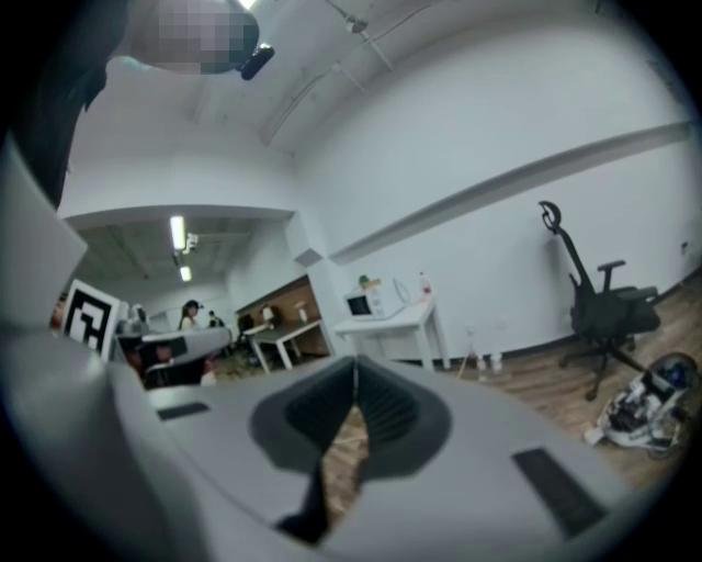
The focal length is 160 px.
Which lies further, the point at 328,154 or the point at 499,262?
the point at 328,154

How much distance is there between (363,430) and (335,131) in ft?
9.784

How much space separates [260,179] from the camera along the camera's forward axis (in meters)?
1.633

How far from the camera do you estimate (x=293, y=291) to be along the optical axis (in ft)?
9.636

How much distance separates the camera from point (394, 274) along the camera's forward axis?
5.325 feet

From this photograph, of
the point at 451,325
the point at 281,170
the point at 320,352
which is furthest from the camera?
the point at 320,352

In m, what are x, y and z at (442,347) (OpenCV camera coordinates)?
(0.857, 0.675, 1.397)

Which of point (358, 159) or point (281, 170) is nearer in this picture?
point (358, 159)

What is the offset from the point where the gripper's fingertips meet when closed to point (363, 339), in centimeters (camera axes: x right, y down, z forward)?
(14.4, 76.0, 194.6)

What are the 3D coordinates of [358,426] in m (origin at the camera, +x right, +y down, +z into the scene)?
(0.041, 1.207, 1.062)

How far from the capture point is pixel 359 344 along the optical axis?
6.564 ft

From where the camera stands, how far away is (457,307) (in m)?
1.296

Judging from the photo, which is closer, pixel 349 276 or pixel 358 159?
pixel 358 159

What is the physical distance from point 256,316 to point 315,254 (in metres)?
3.710

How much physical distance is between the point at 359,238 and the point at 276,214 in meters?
1.088

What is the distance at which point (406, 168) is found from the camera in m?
1.215

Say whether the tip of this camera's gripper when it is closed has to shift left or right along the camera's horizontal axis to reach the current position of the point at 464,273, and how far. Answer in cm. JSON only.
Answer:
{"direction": "right", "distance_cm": 93.4}

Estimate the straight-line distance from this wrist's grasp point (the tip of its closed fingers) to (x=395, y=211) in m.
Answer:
1.446

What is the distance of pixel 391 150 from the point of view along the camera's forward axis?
1.257 meters

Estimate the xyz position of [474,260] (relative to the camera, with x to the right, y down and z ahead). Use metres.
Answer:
(0.980, -0.131, 1.155)

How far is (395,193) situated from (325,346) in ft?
8.105

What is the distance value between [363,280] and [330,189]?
113.3 cm

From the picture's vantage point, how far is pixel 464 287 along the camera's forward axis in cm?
123.8

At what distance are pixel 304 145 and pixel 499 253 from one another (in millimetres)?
2630

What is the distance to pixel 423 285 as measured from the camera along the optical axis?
4.654ft

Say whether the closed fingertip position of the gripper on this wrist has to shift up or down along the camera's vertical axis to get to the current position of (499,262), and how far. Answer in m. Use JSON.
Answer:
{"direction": "up", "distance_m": 0.162}

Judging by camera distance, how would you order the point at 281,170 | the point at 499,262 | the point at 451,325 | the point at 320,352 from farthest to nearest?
the point at 320,352, the point at 281,170, the point at 451,325, the point at 499,262
